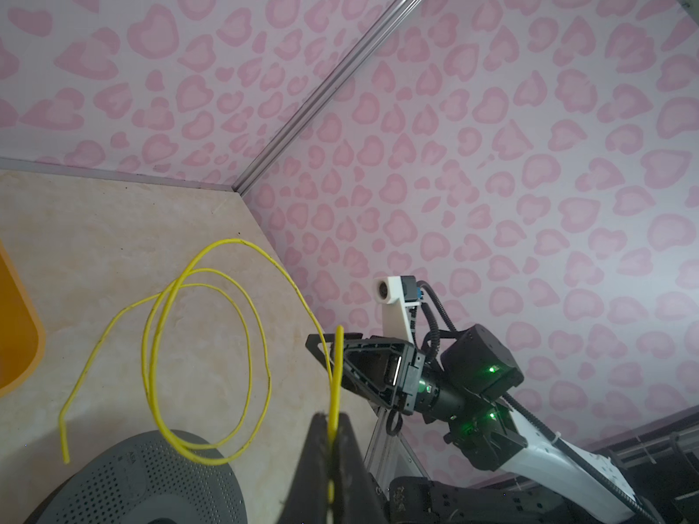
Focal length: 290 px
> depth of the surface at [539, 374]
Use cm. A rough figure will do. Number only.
73
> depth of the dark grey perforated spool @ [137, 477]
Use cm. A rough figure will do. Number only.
27
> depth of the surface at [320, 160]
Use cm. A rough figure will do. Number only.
81
